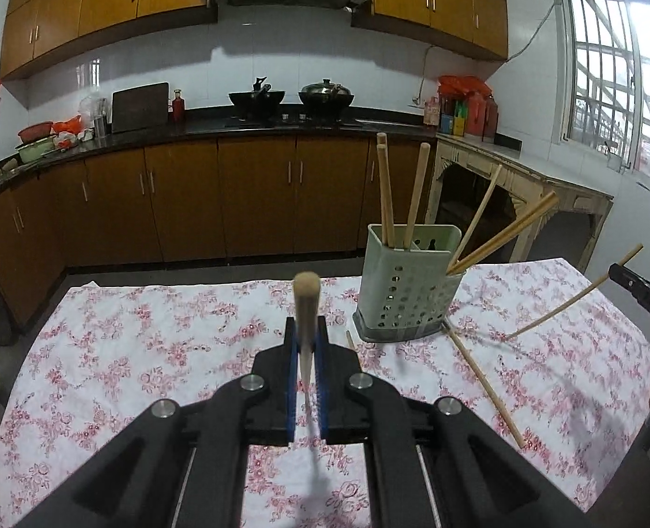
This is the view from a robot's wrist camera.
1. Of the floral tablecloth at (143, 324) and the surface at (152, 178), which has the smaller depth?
floral tablecloth at (143, 324)
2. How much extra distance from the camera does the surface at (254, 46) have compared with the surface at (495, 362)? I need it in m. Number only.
1.06
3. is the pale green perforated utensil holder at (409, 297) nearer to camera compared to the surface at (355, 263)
Yes
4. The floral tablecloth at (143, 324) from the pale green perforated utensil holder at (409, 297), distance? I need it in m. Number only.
0.36
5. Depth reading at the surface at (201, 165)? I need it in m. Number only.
1.24
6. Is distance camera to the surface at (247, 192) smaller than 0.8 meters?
No
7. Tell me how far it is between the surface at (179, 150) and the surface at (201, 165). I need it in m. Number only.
0.14
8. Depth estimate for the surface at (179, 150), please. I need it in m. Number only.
1.17
